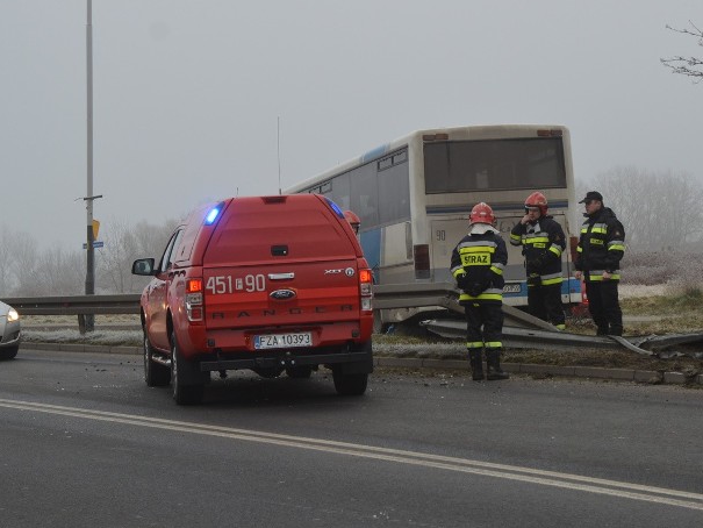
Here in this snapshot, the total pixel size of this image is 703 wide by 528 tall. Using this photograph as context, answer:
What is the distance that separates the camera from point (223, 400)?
1229 centimetres

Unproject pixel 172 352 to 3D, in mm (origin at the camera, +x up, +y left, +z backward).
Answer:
(-895, 1799, -12132)

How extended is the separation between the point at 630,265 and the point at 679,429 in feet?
144

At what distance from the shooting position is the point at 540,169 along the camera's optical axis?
2004 cm

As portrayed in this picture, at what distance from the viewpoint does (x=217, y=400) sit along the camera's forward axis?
485 inches

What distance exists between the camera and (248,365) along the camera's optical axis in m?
11.3

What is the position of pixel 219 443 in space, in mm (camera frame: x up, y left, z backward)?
(-1348, 993, -9033)

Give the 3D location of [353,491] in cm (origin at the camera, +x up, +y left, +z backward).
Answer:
(-132, -1, -696)

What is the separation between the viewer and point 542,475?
23.8ft

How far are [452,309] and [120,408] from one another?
6.70 metres

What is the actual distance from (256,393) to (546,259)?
6.09 metres

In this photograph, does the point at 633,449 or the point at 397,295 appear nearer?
the point at 633,449

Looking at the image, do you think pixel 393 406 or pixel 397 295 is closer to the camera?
pixel 393 406

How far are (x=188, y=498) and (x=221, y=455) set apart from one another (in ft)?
5.09

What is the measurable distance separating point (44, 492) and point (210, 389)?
6.37 meters

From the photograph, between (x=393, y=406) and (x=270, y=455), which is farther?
(x=393, y=406)

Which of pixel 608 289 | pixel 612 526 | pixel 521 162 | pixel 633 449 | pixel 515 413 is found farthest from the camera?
pixel 521 162

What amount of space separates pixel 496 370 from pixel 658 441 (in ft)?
16.4

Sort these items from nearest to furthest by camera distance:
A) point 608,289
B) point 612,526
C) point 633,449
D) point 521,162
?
point 612,526 < point 633,449 < point 608,289 < point 521,162

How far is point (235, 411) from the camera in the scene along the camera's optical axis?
444 inches

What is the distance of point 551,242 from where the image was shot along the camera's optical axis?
1727cm

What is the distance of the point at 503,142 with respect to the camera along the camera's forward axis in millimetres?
20083

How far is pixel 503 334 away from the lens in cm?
1521
